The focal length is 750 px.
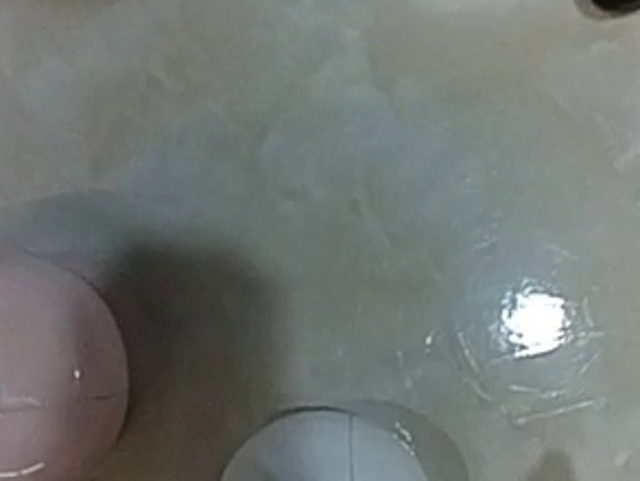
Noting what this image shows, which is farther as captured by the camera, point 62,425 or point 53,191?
point 53,191

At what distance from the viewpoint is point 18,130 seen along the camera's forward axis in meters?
0.16

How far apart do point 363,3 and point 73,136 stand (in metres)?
0.07

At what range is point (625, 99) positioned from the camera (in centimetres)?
15.0

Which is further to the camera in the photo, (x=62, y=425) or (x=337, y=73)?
(x=337, y=73)

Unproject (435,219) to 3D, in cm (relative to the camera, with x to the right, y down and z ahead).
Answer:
(2.3, -0.4, 15.0)

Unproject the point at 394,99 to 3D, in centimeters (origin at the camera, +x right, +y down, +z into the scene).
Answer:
(1.5, -3.0, 15.4)

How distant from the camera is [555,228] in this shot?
0.15m

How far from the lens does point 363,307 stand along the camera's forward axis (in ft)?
0.49

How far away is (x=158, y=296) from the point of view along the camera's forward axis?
15.2cm

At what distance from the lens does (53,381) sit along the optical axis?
13.2 centimetres

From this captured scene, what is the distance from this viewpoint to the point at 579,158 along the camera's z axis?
0.15 metres

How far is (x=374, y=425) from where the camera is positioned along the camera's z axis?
134mm

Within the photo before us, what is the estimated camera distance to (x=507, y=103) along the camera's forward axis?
152mm

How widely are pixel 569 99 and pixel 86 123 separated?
0.10 m

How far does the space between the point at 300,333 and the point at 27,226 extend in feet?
0.21

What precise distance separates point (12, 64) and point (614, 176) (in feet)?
0.45

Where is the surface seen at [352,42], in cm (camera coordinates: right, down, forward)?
(0.7, -4.2, 15.6)

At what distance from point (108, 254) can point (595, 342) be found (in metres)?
0.10

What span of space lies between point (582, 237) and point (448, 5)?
0.06 m

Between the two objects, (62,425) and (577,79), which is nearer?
(62,425)
